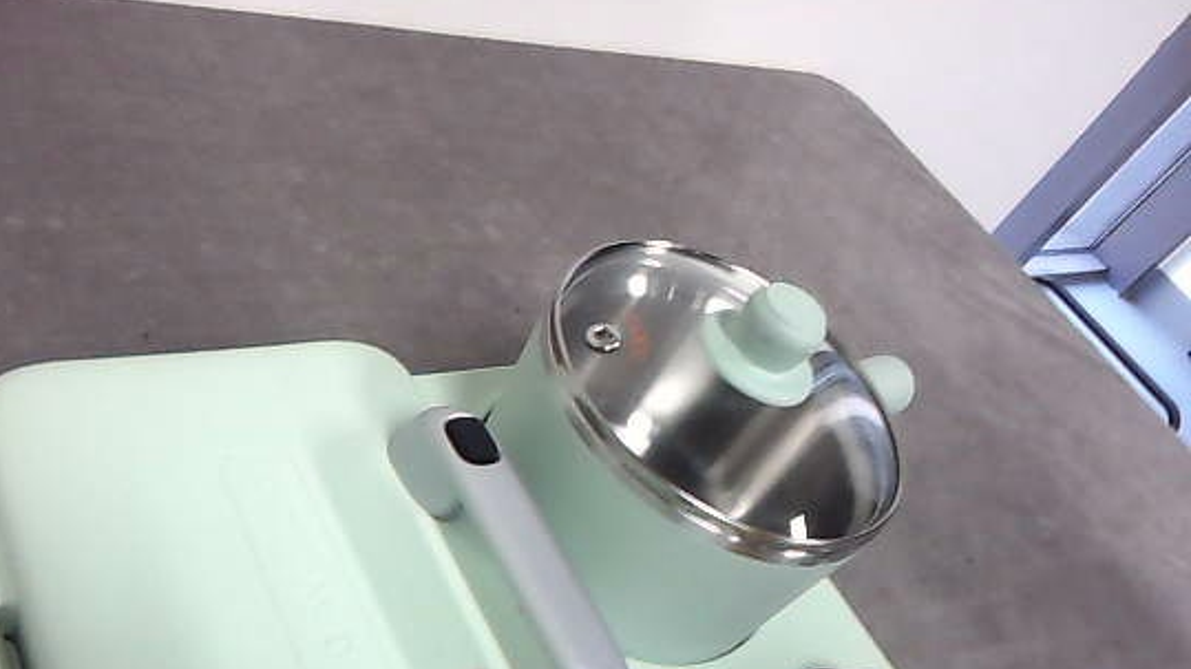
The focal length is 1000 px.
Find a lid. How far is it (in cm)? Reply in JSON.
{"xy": [712, 387], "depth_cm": 37.0}
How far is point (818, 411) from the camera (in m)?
0.395
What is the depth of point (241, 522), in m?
0.336
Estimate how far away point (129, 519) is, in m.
0.321
